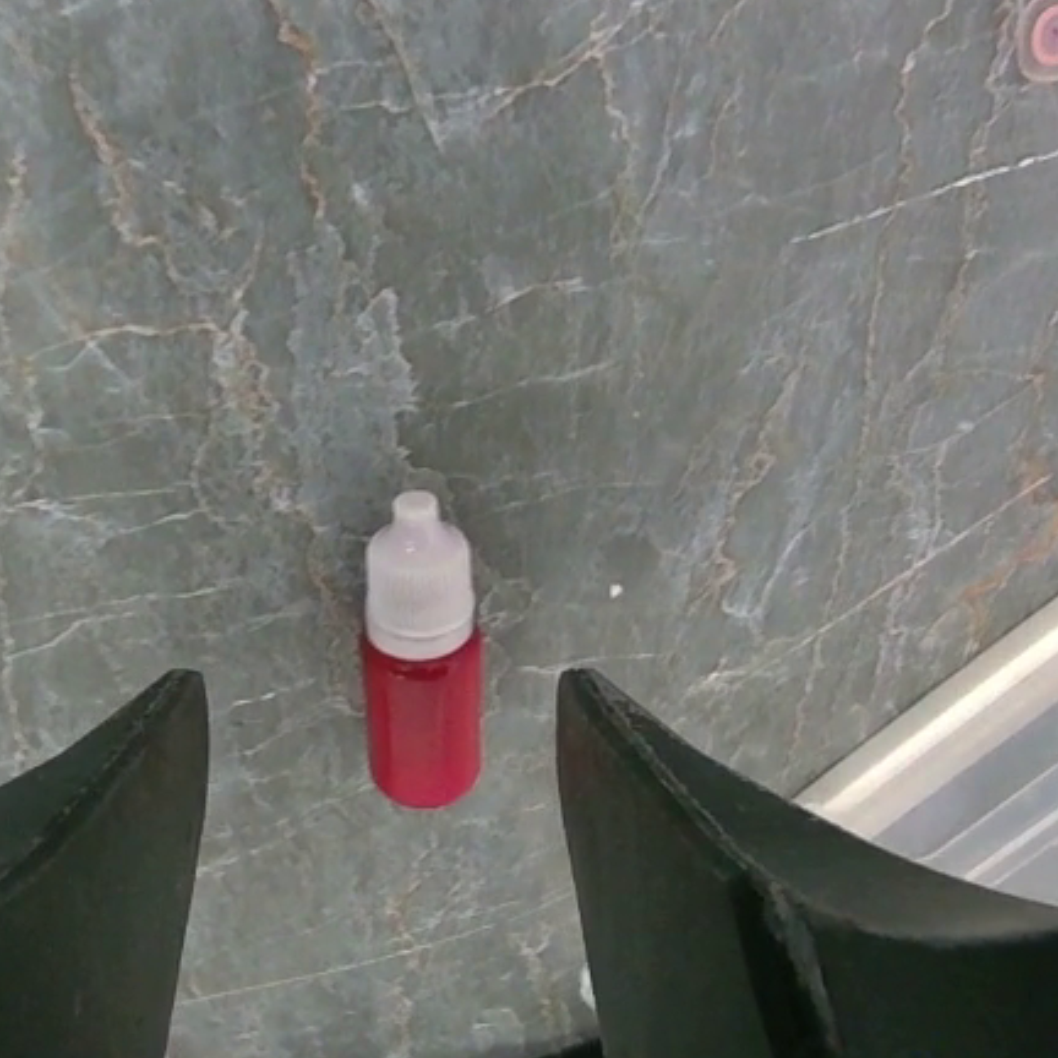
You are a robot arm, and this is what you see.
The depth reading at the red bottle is 16.6 centimetres.
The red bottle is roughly 2.0 centimetres across.
